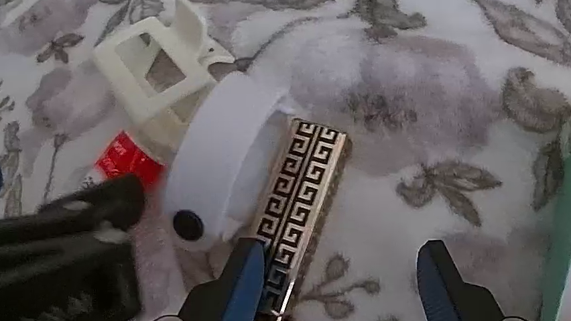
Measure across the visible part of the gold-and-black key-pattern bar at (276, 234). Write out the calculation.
Actual size ~ 2.2 cm
Edges: (251, 226), (314, 248)
Apparent size = sqrt((314 - 251)**2 + (248 - 226)**2) = 67 px
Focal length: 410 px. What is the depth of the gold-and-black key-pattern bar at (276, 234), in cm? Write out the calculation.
Distance = focal length * actual size / apparent size = 410 * 2.2 / 67 = 13.5 cm
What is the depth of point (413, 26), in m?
0.16
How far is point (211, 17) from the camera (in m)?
0.18
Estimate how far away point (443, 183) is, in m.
0.14
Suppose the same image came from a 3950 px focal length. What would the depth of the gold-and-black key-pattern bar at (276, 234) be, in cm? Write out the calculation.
Distance = focal length * actual size / apparent size = 3950 * 2.2 / 67 = 129.7 cm
